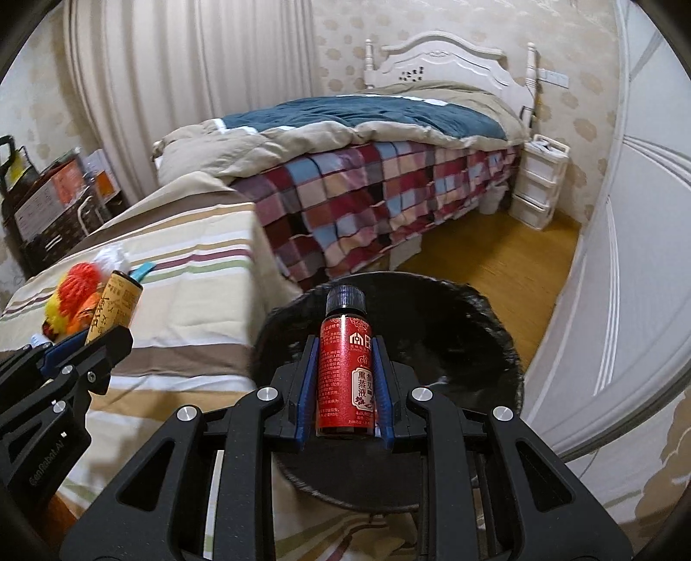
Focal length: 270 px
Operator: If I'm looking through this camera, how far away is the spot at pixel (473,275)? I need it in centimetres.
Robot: about 114.1 centimetres
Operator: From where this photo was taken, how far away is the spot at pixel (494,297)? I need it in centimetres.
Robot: about 102.8 centimetres
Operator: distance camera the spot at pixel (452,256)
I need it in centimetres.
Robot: about 124.2 centimetres
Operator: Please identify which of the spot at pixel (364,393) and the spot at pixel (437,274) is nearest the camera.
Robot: the spot at pixel (364,393)
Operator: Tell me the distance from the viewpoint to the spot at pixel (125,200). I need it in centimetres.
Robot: about 138.1 centimetres
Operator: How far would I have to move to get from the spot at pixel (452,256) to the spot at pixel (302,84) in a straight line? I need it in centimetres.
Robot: about 202.6 centimetres
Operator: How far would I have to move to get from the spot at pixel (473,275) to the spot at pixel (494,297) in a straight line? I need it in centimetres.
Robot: about 15.7 centimetres
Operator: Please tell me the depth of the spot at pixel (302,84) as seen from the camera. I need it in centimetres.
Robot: about 194.3 centimetres
